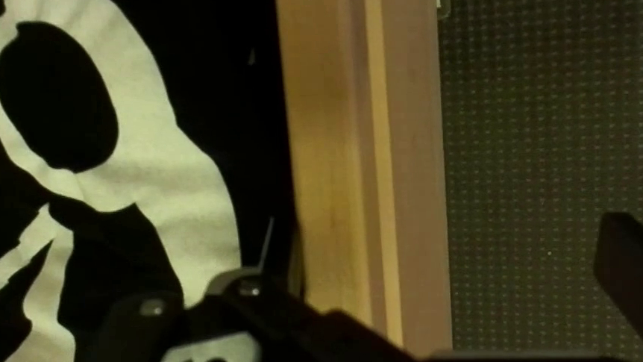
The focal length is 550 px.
Input: Quick sanity check: the carpet near (541, 96) more than 50 in out from the camera? (yes/no)
Output: no
Input: How far is the carpet near (541, 96) located from pixel (509, 237)?
Output: approximately 11.7 in
Input: Answer this for the image: pixel (484, 173) closer to the camera than pixel (152, 354)? (yes/no)
Output: no
